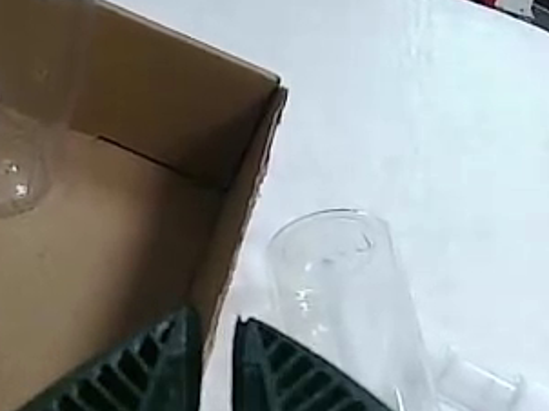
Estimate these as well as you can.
Is point (x=539, y=248) at less than 30 inches from the camera? (Y/N)
Answer:
Y
farther from camera: point (x=224, y=215) or point (x=326, y=210)?
Answer:
point (x=326, y=210)
Point (x=384, y=393) to point (x=224, y=215), how far?
Answer:
2.8 inches
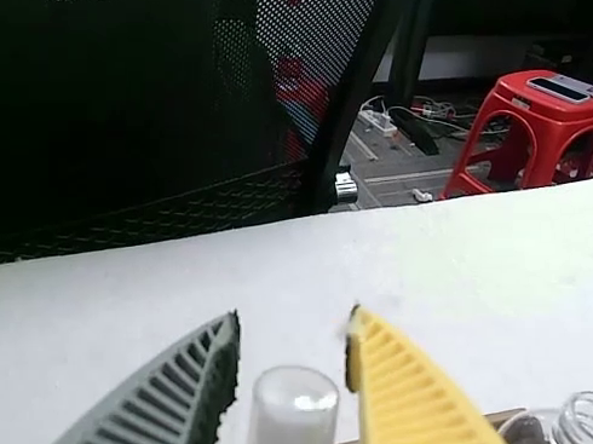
Is point (x=409, y=107) at less than 40 inches from the camera? (Y/N)
Answer:
N
farther from camera: point (x=531, y=224) or point (x=501, y=63)?
Answer:
point (x=501, y=63)
Point (x=409, y=107) to point (x=501, y=63), how far?
Answer:
18.1 inches
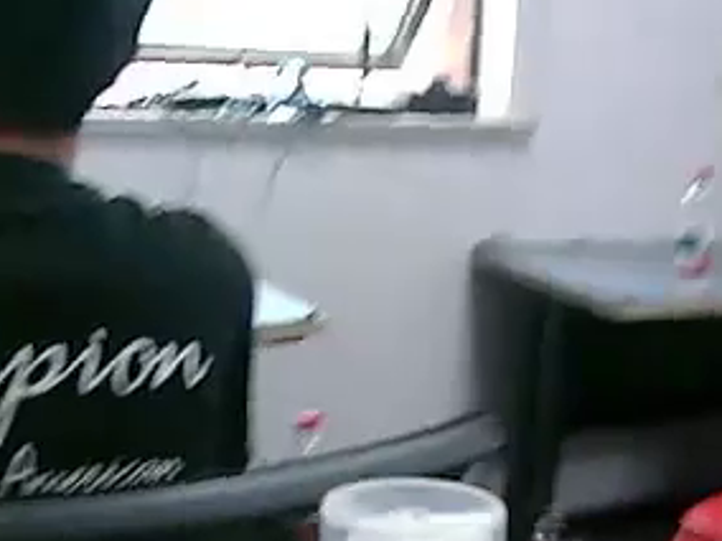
Is point (x=558, y=245) at less than 41 inches from the camera? (Y/N)
Answer:
N
farther from camera: point (x=476, y=405) or point (x=41, y=333)?
Answer:
point (x=476, y=405)
Point (x=621, y=415) to point (x=558, y=245), how far?
Answer:
15.1 inches
